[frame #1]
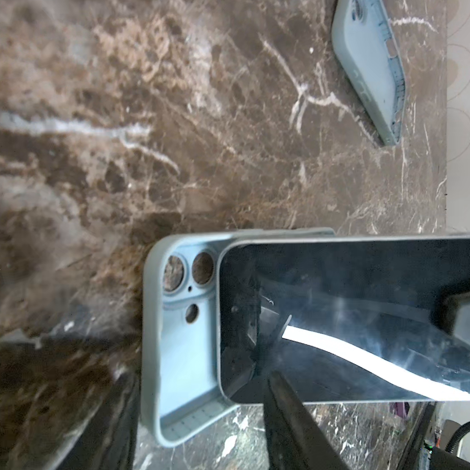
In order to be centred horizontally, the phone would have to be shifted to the left.
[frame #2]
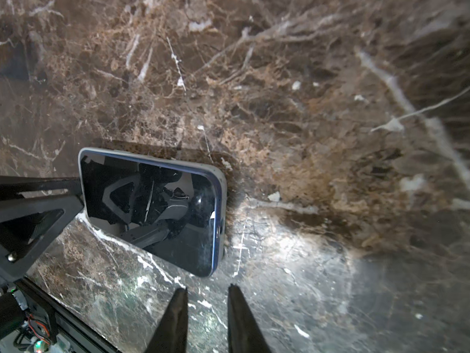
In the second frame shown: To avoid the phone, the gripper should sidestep right.
